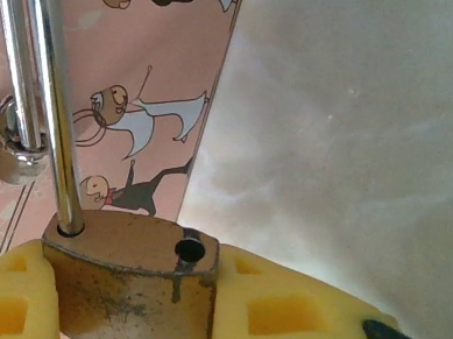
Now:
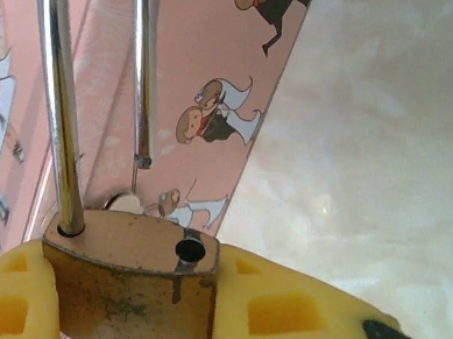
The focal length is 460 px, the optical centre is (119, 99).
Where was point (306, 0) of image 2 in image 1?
out of view
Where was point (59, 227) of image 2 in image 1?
on the gripper
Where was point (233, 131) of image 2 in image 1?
out of view
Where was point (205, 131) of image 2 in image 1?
out of view
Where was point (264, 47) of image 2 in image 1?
out of view
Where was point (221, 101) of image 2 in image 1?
out of view
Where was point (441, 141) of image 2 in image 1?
out of view
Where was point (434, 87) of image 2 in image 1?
out of view
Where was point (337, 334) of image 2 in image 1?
on the gripper
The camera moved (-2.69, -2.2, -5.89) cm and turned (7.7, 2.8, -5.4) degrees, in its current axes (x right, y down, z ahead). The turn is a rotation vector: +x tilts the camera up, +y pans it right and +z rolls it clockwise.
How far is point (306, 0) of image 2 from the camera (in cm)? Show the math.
Match in image 1: out of view, so can't triangulate
Depth by eye ≈ 16.4 cm
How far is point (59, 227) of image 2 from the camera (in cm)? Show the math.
Match in image 1: it moves with the camera, so can't triangulate
Depth by eye ≈ 8.8 cm
